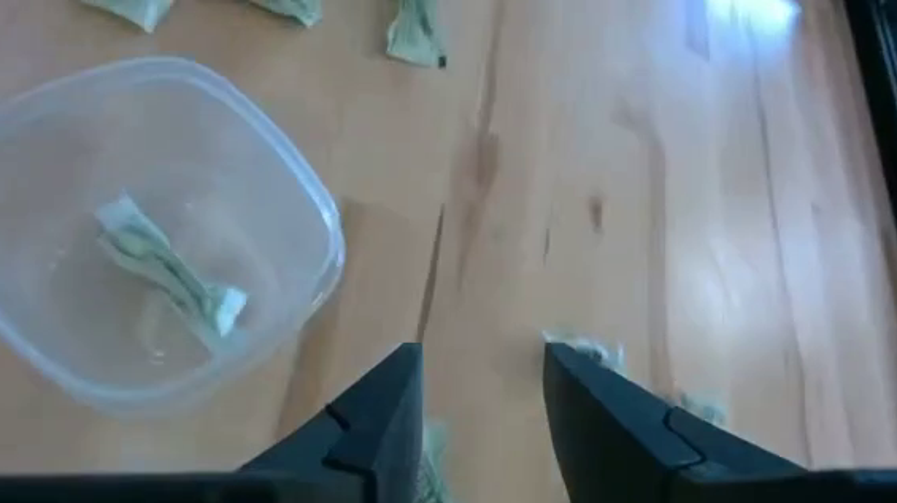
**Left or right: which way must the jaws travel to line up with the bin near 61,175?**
Left

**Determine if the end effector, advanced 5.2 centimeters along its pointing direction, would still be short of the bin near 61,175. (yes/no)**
Yes

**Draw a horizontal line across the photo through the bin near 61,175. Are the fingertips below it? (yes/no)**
Yes

